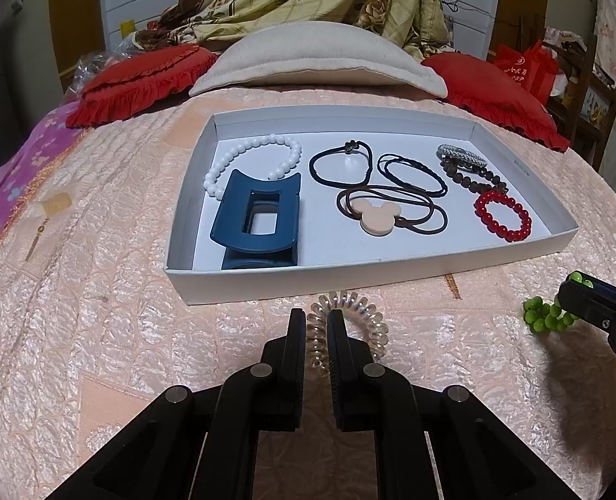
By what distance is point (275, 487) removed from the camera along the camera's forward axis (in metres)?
0.09

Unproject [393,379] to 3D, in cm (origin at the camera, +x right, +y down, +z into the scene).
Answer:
(2.5, 3.9, 7.3)

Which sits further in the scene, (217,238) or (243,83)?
(243,83)

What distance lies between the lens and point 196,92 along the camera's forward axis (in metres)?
0.36

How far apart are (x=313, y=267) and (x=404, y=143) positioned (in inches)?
8.61

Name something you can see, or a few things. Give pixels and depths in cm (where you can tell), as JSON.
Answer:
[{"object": "white bead bracelet", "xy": [250, 159]}, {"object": "beige pillow", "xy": [317, 61], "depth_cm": 35.6}, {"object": "white tray", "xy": [406, 276], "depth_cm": 15.3}, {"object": "mouse-shaped tie", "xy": [373, 216]}, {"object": "clear spiral hair tie", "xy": [363, 314]}]

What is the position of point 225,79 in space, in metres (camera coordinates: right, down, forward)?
(-0.132, -0.270, 0.360)

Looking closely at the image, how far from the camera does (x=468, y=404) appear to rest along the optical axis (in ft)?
0.19

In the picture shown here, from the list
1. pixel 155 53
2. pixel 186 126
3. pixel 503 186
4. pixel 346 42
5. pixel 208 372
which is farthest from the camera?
pixel 155 53

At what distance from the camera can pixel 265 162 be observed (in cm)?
24.1

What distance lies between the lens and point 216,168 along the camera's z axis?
22.4cm

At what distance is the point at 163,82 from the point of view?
0.34m

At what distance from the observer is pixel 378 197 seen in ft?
0.69

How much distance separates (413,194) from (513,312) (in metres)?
0.12

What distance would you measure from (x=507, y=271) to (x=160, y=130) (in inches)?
14.80

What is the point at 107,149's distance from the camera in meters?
0.29

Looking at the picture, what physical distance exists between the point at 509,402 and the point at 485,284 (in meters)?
0.08
